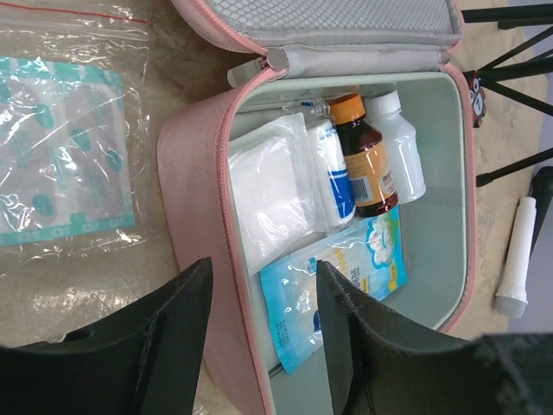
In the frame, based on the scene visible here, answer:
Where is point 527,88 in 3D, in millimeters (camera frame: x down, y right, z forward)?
(-237, 479, 649)

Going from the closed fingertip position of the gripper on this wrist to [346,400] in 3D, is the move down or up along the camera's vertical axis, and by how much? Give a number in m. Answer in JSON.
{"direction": "down", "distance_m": 0.023}

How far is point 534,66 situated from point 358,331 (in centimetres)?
50.3

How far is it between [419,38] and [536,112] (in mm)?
645

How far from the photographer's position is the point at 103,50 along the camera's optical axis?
18.2 cm

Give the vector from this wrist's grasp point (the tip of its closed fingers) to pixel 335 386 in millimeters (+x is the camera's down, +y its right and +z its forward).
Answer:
(27, 24, -49)

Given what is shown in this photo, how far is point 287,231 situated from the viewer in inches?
9.77

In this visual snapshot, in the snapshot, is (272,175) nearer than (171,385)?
No

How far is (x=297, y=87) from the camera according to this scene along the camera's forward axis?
172mm

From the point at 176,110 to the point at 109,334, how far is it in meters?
0.171

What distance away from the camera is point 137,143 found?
199 mm

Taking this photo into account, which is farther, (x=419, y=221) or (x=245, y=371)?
(x=419, y=221)

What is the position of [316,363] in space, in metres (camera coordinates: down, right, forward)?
(0.131, 0.030, 0.287)

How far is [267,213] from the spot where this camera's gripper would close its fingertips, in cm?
8.9

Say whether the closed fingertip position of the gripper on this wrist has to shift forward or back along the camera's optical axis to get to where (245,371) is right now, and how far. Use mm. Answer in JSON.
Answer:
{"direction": "forward", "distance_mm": 33}

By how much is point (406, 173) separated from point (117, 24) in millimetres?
242

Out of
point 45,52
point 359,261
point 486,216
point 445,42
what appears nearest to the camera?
point 45,52

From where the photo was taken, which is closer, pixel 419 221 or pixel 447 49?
pixel 447 49

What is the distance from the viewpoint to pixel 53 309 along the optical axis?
0.179 m

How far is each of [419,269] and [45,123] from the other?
1.147ft

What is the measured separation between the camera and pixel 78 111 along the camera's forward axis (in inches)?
6.87

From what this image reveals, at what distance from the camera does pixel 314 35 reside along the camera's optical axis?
17.1 cm

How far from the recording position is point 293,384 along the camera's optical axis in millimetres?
270

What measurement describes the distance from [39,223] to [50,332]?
0.059 metres

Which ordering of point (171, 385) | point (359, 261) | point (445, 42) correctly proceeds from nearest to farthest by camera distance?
point (171, 385) < point (445, 42) < point (359, 261)

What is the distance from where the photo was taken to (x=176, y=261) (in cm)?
22.2

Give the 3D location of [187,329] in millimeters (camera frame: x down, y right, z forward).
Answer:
(37, -30, 104)
